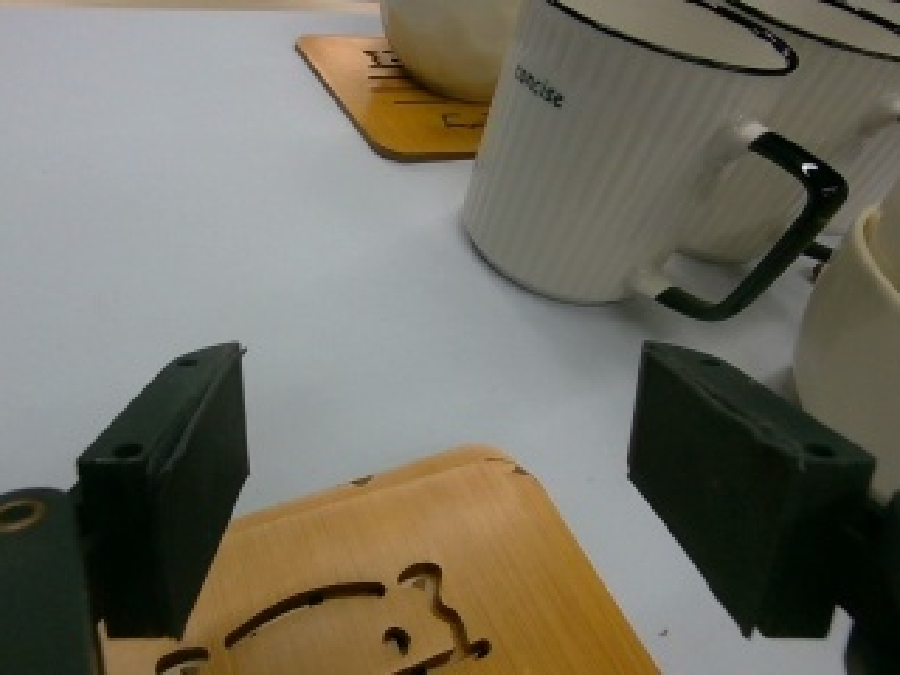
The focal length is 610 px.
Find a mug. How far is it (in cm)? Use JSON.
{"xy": [642, 82], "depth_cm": 17.5}
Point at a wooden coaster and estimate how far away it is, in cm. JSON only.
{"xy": [423, 127], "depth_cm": 31.1}
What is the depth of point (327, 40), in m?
0.37
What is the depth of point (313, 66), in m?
0.34
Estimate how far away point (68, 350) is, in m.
0.18
